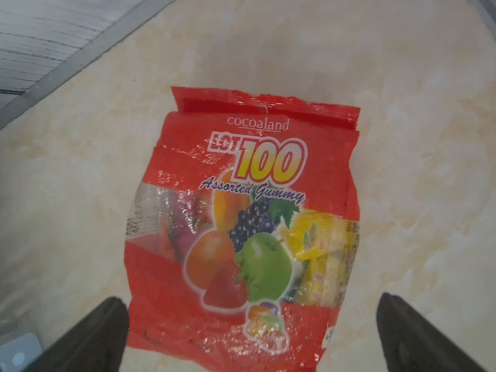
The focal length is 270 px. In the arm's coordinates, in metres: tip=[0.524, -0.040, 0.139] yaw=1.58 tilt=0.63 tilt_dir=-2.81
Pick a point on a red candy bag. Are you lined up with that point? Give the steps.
Red candy bag: at (241, 245)
Where the gripper would land if it went straight down: (279, 257)
Error right in the picture ≈ -0.024 m
Error up in the picture ≈ 0.005 m
Picture right, in the arm's axes = (cos(yaw), sin(yaw)) = (cos(1.58), sin(1.58)) = (-0.009, 1.000)
Picture up, in the arm's axes = (-sin(yaw), cos(yaw)) = (-1.000, -0.009)
Move = error right * picture right + error up * picture up = -0.024 * (-0.009, 1.000) + 0.005 * (-1.000, -0.009) = (-0.005, -0.024) m
New position = tip + move = (0.524, -0.040) + (-0.005, -0.024) = (0.519, -0.064) m
Length of the move = sqrt((-0.005)^2 + (-0.024)^2) = 0.025 m
Lined up (within 0.02 m)? 0.025 >= 0.02, so no
